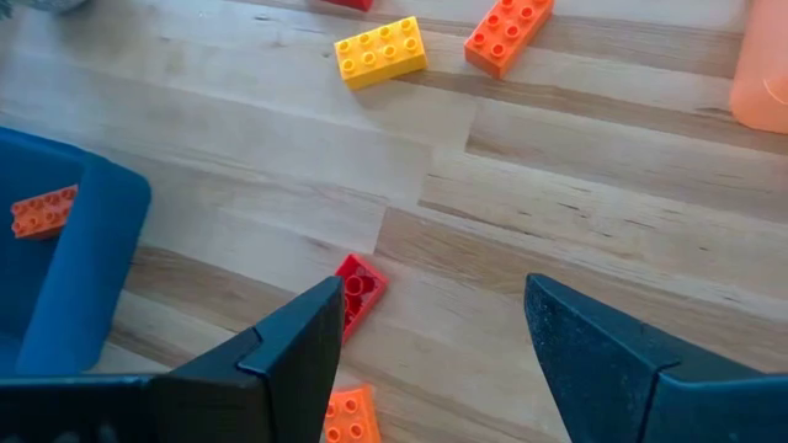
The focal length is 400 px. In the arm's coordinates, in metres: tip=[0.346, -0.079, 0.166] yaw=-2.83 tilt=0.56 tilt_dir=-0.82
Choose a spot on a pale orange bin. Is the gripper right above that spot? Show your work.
Pale orange bin: pixel (759, 94)
Where the gripper would land: (482, 283)
Offset right in the picture ≈ 0.161 m
Offset up in the picture ≈ 0.108 m
Picture right, in the arm's axes = (cos(yaw), sin(yaw)) = (cos(-2.83), sin(-2.83)) = (-0.952, -0.307)
Picture up, in the arm's axes = (-sin(yaw), cos(yaw)) = (0.307, -0.952)
Move = offset right × picture right + offset up × picture up = 0.161 × (-0.952, -0.307) + 0.108 × (0.307, -0.952) = (-0.120, -0.152) m
Goal = tip + move = (0.346, -0.079) + (-0.120, -0.152) = (0.226, -0.231) m
Length of the move = √((-0.120)² + (-0.152)²) = 0.194 m
Lined up (within 0.02 m)? 0.194 ≥ 0.02, so no
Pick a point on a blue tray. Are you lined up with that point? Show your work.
Blue tray: pixel (64, 272)
Where the gripper would land: (482, 283)
Offset right in the picture ≈ -0.283 m
Offset up in the picture ≈ 0.006 m
Picture right, in the arm's axes = (cos(yaw), sin(yaw)) = (cos(-2.83), sin(-2.83)) = (-0.952, -0.307)
Picture up, in the arm's axes = (-sin(yaw), cos(yaw)) = (0.307, -0.952)
Move = offset right × picture right + offset up × picture up = -0.283 × (-0.952, -0.307) + 0.006 × (0.307, -0.952) = (0.271, 0.081) m
Goal = tip + move = (0.346, -0.079) + (0.271, 0.081) = (0.617, 0.002) m
Length of the move = √(0.271² + 0.081²) = 0.283 m
Lined up (within 0.02 m)? 0.283 ≥ 0.02, so no
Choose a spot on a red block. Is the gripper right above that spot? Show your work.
Red block: pixel (365, 281)
Where the gripper would land: (482, 283)
Offset right in the picture ≈ -0.078 m
Offset up in the picture ≈ 0.001 m
Picture right, in the arm's axes = (cos(yaw), sin(yaw)) = (cos(-2.83), sin(-2.83)) = (-0.952, -0.307)
Picture up, in the arm's axes = (-sin(yaw), cos(yaw)) = (0.307, -0.952)
Move = offset right × picture right + offset up × picture up = -0.078 × (-0.952, -0.307) + 0.001 × (0.307, -0.952) = (0.075, 0.023) m
Goal = tip + move = (0.346, -0.079) + (0.075, 0.023) = (0.421, -0.056) m
Length of the move = √(0.075² + 0.023²) = 0.078 m
Lined up (within 0.02 m)? 0.078 ≥ 0.02, so no
